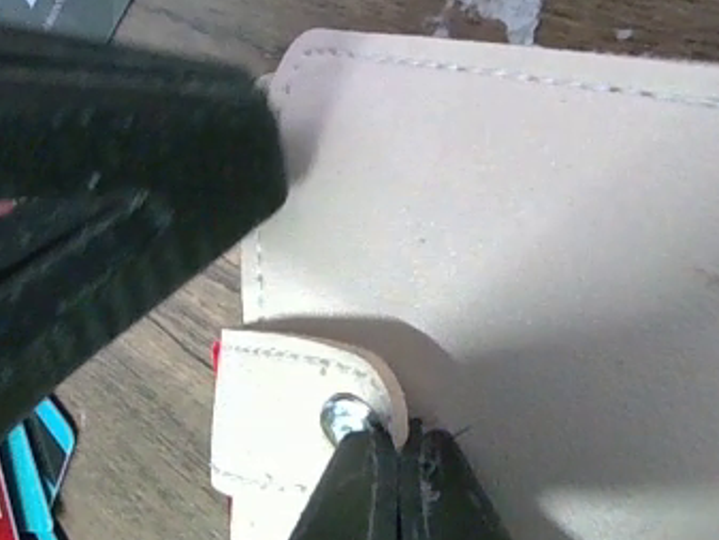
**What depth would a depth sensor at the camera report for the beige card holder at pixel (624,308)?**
Approximately 8.1 cm

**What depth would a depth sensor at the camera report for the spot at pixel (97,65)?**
Approximately 8.4 cm

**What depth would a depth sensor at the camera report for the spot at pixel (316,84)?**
Approximately 9.9 cm

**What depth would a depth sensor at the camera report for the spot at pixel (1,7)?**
Approximately 16.2 cm

